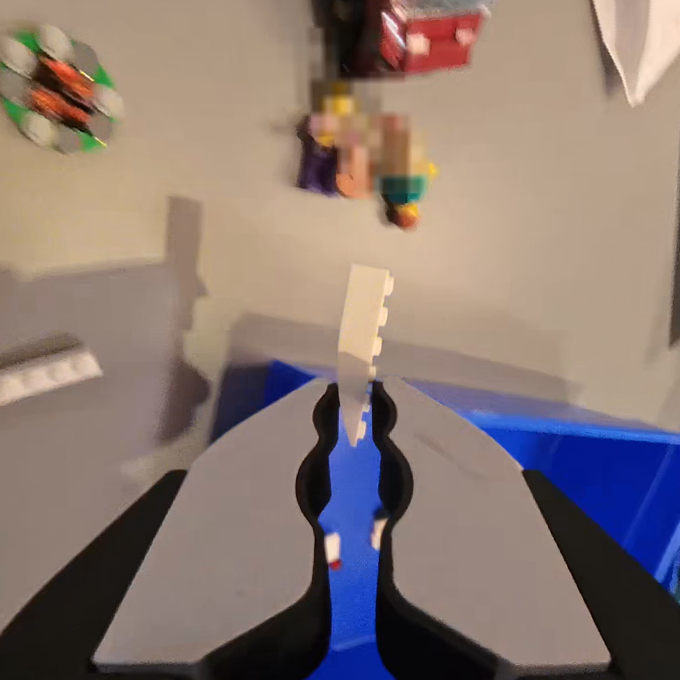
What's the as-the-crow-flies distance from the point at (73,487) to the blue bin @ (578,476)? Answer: around 34.1 centimetres
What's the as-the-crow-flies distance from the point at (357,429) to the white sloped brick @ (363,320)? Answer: around 2.9 centimetres
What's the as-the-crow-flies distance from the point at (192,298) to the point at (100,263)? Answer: around 3.5 centimetres
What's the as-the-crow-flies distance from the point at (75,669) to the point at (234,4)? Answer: around 20.9 centimetres
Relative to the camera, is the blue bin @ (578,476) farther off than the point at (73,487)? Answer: yes
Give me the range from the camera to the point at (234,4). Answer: around 20.2 centimetres
